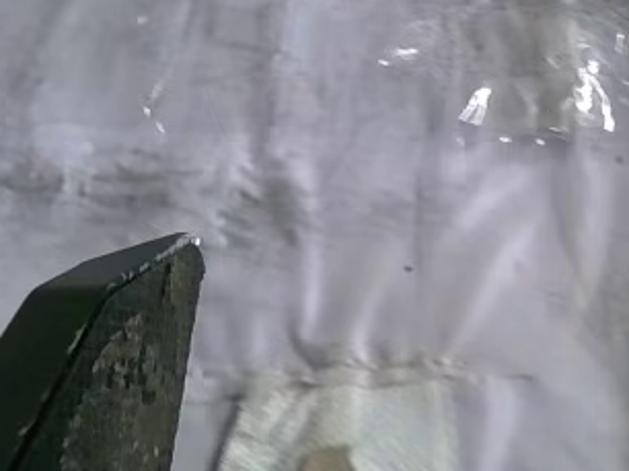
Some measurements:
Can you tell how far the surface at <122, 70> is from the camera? 14.0 cm.
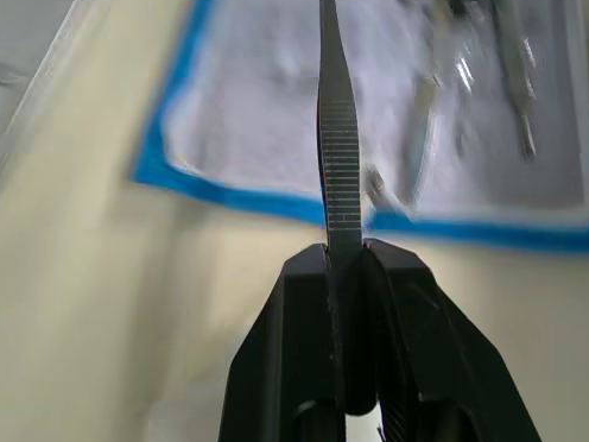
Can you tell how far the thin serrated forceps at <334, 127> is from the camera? 9.9 cm.
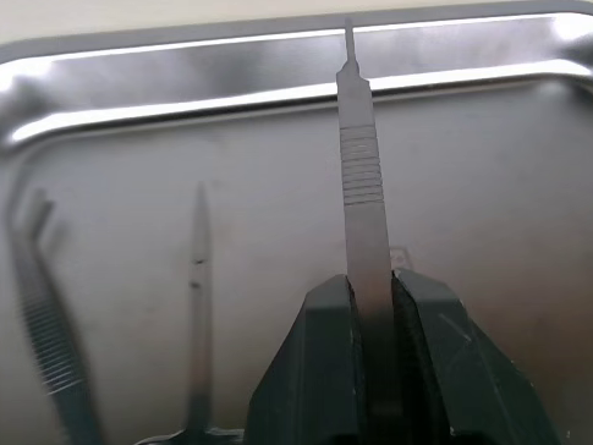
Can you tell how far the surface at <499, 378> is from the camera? 6.1 cm.
